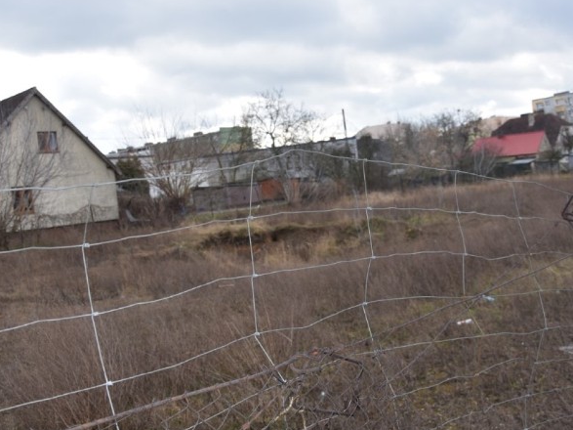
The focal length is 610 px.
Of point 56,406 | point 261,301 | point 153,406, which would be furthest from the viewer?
point 261,301

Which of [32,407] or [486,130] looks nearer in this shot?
[32,407]

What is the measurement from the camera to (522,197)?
14.6m

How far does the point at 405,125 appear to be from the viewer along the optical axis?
141ft

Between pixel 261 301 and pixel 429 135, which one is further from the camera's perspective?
pixel 429 135

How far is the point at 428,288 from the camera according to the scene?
6799 mm

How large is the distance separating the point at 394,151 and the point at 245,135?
1202 centimetres

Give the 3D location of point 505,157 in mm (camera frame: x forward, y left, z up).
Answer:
(49328, -17879, 4669)

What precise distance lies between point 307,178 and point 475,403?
18.6 m

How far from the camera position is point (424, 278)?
23.1 ft

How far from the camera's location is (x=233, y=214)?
19.9 m

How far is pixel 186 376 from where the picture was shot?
426cm

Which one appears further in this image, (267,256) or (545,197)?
(545,197)

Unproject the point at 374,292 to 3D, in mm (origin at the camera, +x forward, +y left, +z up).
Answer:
(6793, -978, -863)

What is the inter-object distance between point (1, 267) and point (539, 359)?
973 cm

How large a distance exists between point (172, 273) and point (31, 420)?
640 centimetres

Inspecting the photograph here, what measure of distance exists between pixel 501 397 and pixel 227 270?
6.90 metres

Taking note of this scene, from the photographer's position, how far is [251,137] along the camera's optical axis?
31814 millimetres

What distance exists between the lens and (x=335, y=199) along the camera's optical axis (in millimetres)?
20251

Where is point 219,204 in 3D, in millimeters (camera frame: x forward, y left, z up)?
(24298, 2632, 404)

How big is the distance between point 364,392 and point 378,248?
361 inches

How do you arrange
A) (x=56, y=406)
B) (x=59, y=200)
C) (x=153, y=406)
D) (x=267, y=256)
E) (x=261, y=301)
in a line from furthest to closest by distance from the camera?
(x=59, y=200) > (x=267, y=256) > (x=261, y=301) > (x=56, y=406) > (x=153, y=406)

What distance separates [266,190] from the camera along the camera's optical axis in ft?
70.9
